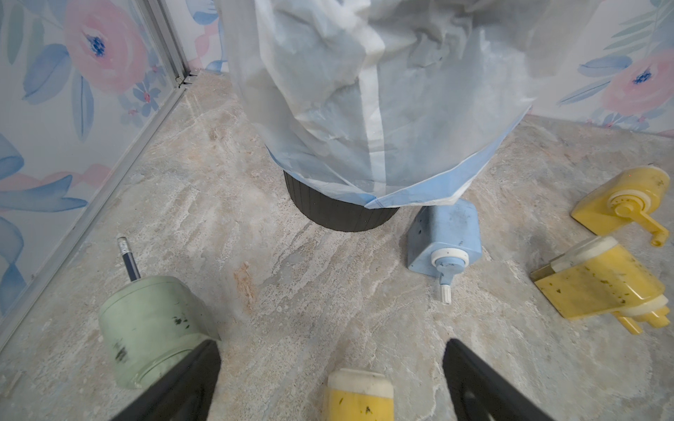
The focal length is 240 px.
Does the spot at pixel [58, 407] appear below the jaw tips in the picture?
Yes
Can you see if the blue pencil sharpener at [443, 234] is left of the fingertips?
No
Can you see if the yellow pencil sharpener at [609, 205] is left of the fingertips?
No
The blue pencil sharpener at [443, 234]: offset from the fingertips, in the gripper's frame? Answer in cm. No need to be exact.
right: 11, down: 4, forward: 14
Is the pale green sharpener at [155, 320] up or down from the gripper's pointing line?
down
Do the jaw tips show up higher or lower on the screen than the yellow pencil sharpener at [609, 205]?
Lower
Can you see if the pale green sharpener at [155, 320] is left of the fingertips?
Yes
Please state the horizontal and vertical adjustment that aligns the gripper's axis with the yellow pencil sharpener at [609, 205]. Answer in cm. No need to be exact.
right: 37, down: 5
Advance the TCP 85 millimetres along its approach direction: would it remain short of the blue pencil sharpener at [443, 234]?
Yes
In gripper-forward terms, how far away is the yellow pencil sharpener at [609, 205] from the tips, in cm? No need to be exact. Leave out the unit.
23
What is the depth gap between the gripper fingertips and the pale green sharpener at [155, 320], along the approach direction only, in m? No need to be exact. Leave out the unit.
0.06
